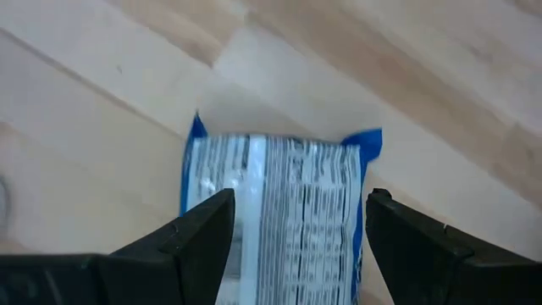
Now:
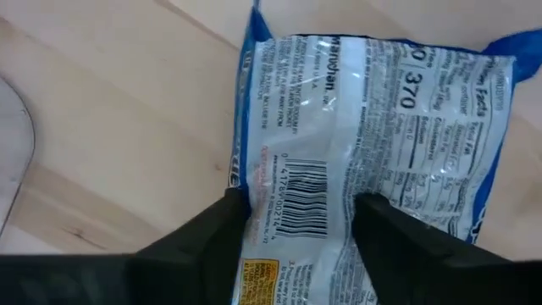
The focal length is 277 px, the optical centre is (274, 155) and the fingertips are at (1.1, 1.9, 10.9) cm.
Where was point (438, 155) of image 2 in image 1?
[321, 211]
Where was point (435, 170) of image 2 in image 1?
[321, 222]
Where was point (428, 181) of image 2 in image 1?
[317, 230]
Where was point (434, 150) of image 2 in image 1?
[318, 207]
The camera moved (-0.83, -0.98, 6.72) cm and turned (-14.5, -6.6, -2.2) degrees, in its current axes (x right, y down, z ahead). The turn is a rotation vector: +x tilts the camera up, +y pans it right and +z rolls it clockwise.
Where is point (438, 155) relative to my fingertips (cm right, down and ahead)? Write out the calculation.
Match in image 1: (321, 211)
Lens distortion: small
Without the rotation = (321, 211) rotated by (14.5, 6.6, 2.2) degrees = (353, 143)
Disparity in x = 353 − 438 = -85 px
Pixels from centre = 353 − 274 = 79 px
Depth = (focal length × move right − pixels from centre × move ahead) ÷ disparity = (277 × (-0.83) − 79 × 6.72) ÷ (-85) = (-229.91 − 530.88) ÷ (-85) = -760.79 ÷ (-85) = 9.0 cm
Right of the camera = (x − centre x) × depth ÷ focal length = (438 − 274) × 9.0 ÷ 277 = 5.3 cm
Down from the camera = (y − centre y) × depth ÷ focal length = (155 − 155) × 9.0 ÷ 277 = 0.0 cm
From the fingertips = (right, down, depth) − fingertips = (5.3, 0.0, 9.0) − (1.1, 1.9, 10.9) = (4.2, -1.9, -1.9) cm
Would closing now pinch that exact spot? no
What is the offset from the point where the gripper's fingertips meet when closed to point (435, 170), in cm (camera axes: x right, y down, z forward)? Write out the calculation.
Match in image 1: (321, 222)
Lens distortion: small
Without the rotation = (321, 222) rotated by (14.5, 6.6, 2.2) degrees = (352, 154)
Disparity in x = 352 − 435 = -83 px
Pixels from centre = 352 − 274 = 78 px
Depth = (focal length × move right − pixels from centre × move ahead) ÷ disparity = (277 × (-0.83) − 78 × 6.72) ÷ (-83) = (-229.91 − 524.16) ÷ (-83) = -754.07 ÷ (-83) = 9.1 cm
Right of the camera = (x − centre x) × depth ÷ focal length = (435 − 274) × 9.1 ÷ 277 = 5.3 cm
Down from the camera = (y − centre y) × depth ÷ focal length = (170 − 155) × 9.1 ÷ 277 = 0.5 cm
From the fingertips = (right, down, depth) − fingertips = (5.3, 0.5, 9.1) − (1.1, 1.9, 10.9) = (4.2, -1.4, -1.8) cm
Would closing now pinch that exact spot? no
